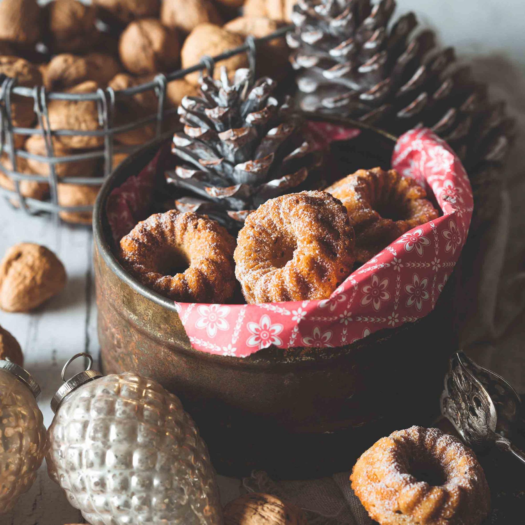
Operator: I'd like the distance from the camera to the ornament metal cap @ (74, 380). (in inches)
Robot: 17.9
Operator: I need the actual distance from the frosted pine cone @ (239, 149) to the golden brown bundt cake @ (294, 248), not the on-screen one. (in inches)
Robot: 2.9
Operator: What distance is the frosted pine cone @ (239, 149) from the camera at in inches?
Robot: 19.9
Operator: What's the distance to the pink floral fabric @ (365, 289) from the camera position in inches?
Robot: 16.8
Operator: Is the rusty metal container @ (272, 379) less than 30 in out from the lens? Answer yes or no.
Robot: Yes.
Operator: I need to know if the golden brown bundt cake @ (294, 248) is closer than 10 in to the camera. Answer yes or no.
Robot: No.
Operator: If I'm looking through this camera, how far away is pixel (8, 419) in inches?
Robot: 17.0
